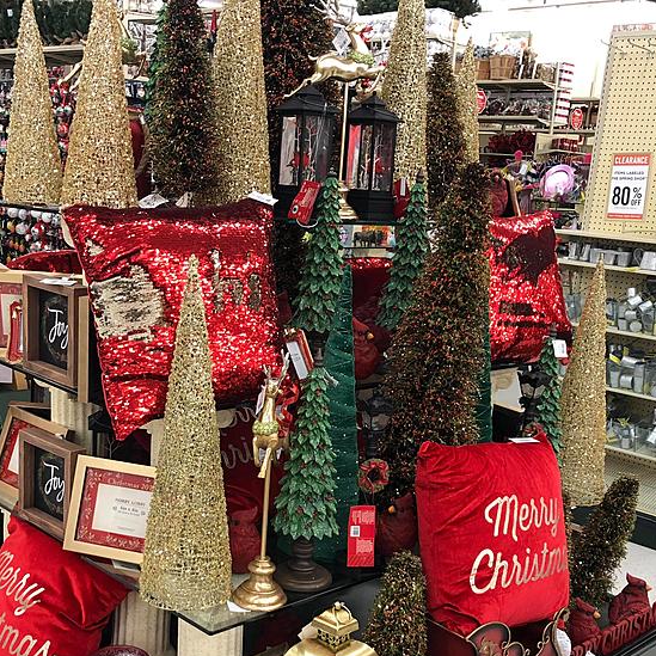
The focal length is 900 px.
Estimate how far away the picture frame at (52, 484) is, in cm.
210.0
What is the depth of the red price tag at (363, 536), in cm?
198.5
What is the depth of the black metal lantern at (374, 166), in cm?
224.8
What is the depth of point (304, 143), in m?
2.156
